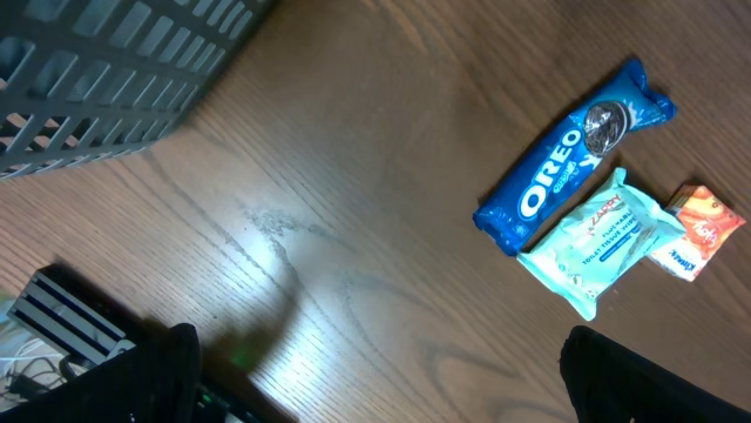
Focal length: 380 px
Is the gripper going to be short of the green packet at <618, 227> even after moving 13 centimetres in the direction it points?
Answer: yes
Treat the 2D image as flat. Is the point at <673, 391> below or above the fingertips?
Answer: below
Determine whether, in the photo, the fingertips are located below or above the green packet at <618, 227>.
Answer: below
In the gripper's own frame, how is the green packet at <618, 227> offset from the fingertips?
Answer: right: 20.6 centimetres, then down: 8.1 centimetres, then forward: 21.4 centimetres
